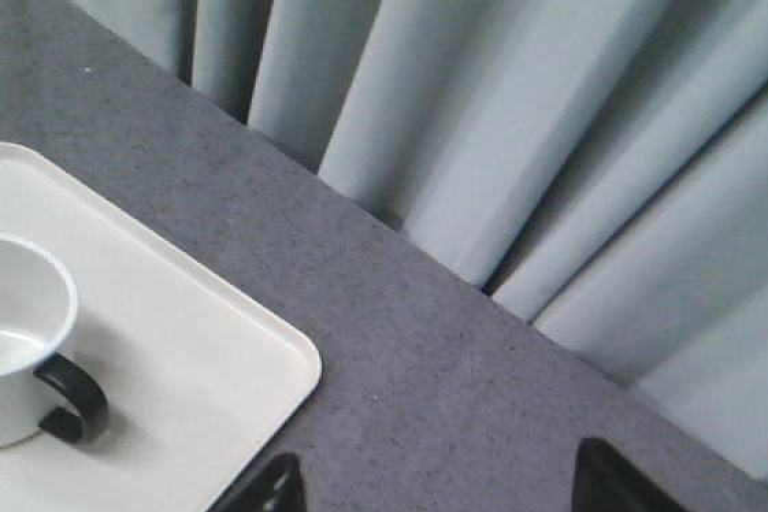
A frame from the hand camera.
(1) Left/right offset of the mug at column 37, row 288 with respect to the end effector? [cm]
Solution: 23.4 left
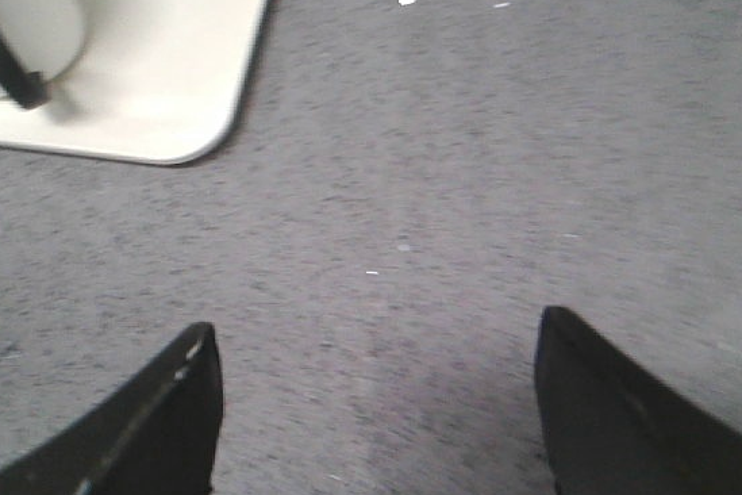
(2) Left/right offset of the white mug at column 15, row 30 with respect to the end effector? [cm]
Solution: 19.0 left
